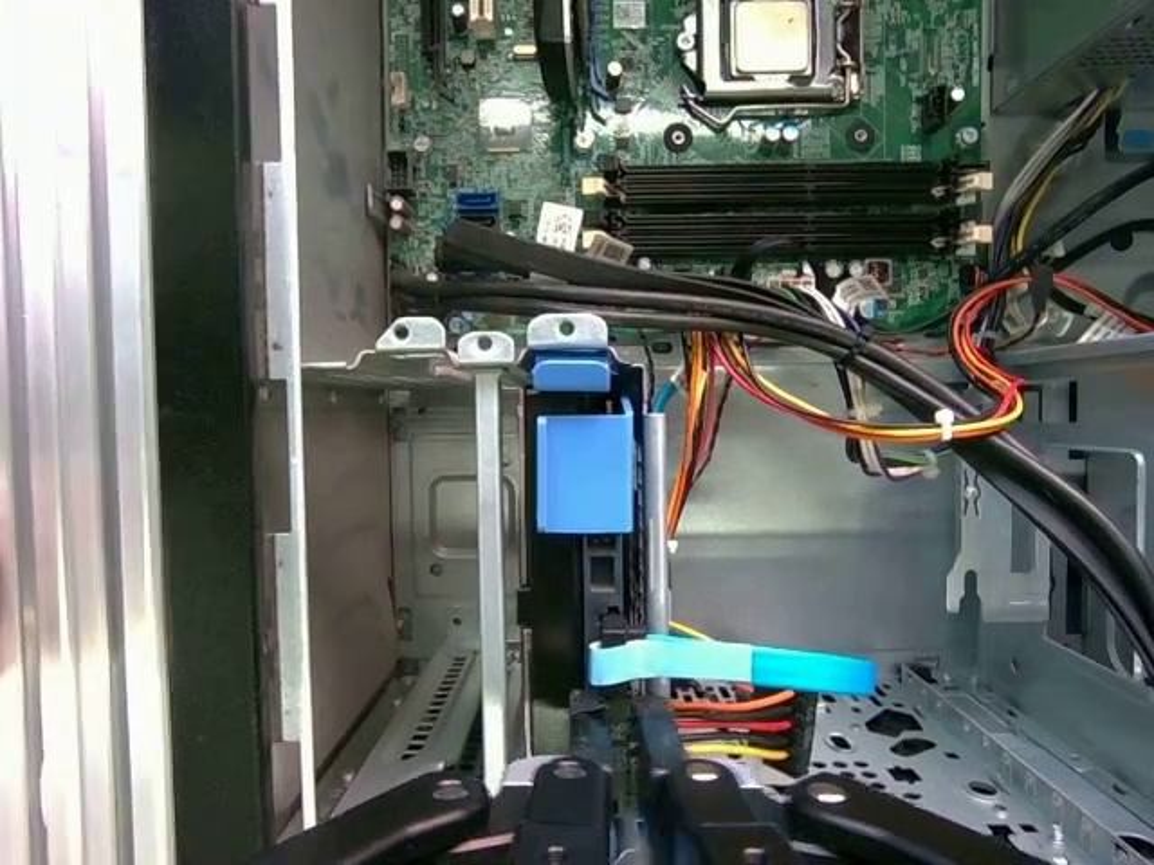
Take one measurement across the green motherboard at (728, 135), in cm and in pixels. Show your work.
True size ~ 24.4 cm
Edge pixels: (388, 135), (979, 135)
Size in the image = 979 - 388 = 591 px
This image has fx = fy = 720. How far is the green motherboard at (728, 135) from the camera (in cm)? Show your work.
Depth = focal length * true size / size in the image = 720 * 24.4 / 591 = 29.7 cm
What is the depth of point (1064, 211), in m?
0.297
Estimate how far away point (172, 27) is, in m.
0.137
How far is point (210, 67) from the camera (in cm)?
13.8
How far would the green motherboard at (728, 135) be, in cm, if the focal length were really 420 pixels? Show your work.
Depth = focal length * true size / size in the image = 420 * 24.4 / 591 = 17.3 cm
